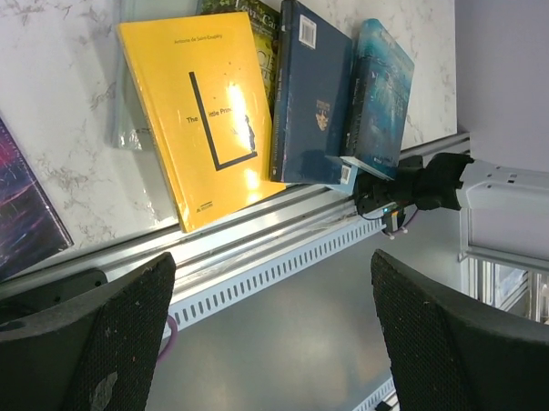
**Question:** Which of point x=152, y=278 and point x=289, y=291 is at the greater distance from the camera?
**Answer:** point x=289, y=291

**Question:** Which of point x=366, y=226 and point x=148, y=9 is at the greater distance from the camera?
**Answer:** point x=366, y=226

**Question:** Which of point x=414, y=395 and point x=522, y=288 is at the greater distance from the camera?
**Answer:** point x=522, y=288

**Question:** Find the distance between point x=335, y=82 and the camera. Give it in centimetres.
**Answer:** roughly 50.9 cm

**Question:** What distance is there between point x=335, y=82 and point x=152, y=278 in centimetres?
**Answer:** roughly 45.6 cm

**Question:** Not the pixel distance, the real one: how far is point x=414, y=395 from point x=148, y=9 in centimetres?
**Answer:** roughly 42.1 cm

